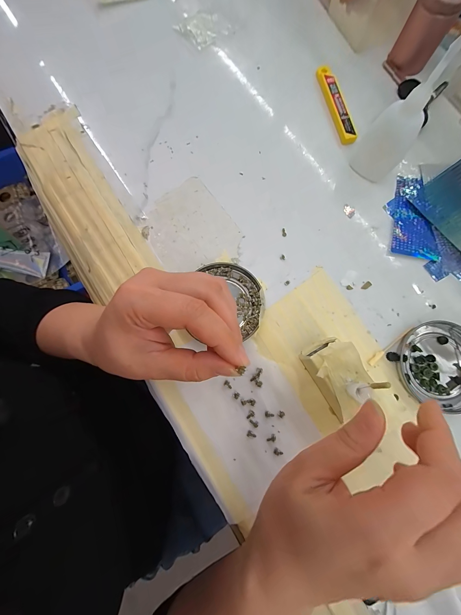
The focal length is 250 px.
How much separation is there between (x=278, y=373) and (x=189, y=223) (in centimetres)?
17.6

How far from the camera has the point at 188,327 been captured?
137 mm

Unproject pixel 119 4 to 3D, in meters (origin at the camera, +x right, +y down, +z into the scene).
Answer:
(-0.144, -0.393, 0.326)

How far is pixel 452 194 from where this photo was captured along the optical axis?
0.265 m

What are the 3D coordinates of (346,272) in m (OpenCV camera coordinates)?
(0.116, -0.035, 0.252)

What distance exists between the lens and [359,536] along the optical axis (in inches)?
4.43

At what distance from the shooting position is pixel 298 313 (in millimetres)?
244

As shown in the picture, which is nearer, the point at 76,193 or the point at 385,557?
the point at 385,557

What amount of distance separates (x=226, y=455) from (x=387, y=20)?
487 millimetres

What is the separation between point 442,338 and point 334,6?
0.407m

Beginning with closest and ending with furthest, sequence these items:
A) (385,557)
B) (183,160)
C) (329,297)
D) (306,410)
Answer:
(385,557) < (306,410) < (329,297) < (183,160)

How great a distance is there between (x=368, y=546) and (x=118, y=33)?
22.93 inches

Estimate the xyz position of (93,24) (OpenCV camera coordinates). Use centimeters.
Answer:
(-18.7, -38.5, 34.2)

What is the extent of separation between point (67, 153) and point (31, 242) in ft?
1.215

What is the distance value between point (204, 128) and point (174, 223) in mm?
119

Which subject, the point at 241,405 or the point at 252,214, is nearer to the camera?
the point at 241,405

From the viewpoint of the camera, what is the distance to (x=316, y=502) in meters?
0.132

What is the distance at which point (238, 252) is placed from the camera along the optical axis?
0.257 metres

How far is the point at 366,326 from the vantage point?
0.793 ft

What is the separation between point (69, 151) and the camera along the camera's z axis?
0.283 metres

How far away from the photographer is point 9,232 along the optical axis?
0.561m

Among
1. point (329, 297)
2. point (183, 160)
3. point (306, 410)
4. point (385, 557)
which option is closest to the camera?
point (385, 557)

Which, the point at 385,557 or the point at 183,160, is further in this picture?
the point at 183,160
